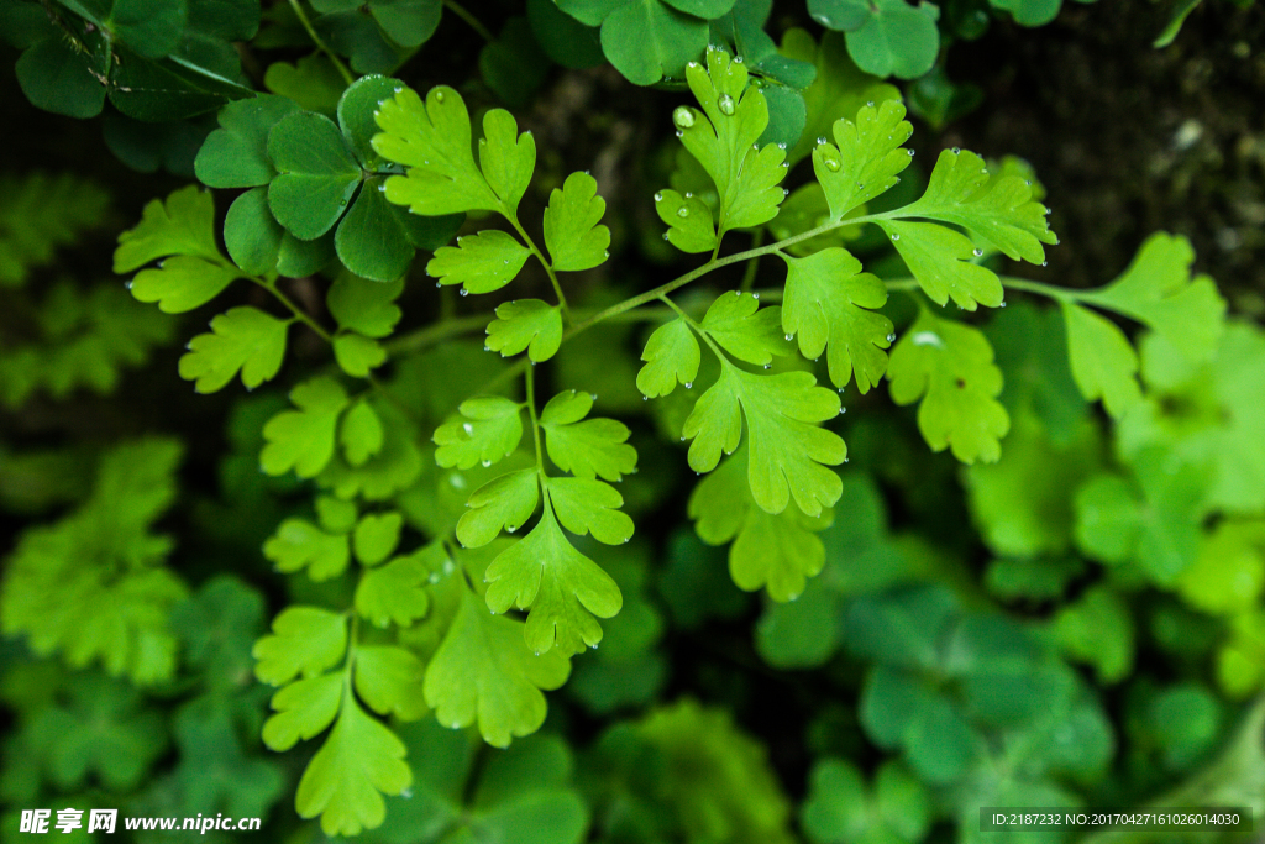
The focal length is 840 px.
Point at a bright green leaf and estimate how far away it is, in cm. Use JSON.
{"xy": [772, 436], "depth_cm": 9.2}
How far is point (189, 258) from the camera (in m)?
0.102
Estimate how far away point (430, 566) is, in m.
0.107
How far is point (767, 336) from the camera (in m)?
0.093
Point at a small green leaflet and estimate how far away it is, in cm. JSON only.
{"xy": [731, 141], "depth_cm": 9.1}
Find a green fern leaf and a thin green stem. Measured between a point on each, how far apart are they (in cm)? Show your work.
Green fern leaf: at (556, 581), depth: about 9.1 cm
Thin green stem: at (534, 420), depth: about 9.6 cm
Difference in the image plane: about 1.8 cm
Depth difference = 9.6 - 9.1 = 0.5 cm
Total distance = sqrt(difference in the image plane^2 + depth difference^2) = sqrt(1.8^2 + 0.5^2) = 1.9 cm
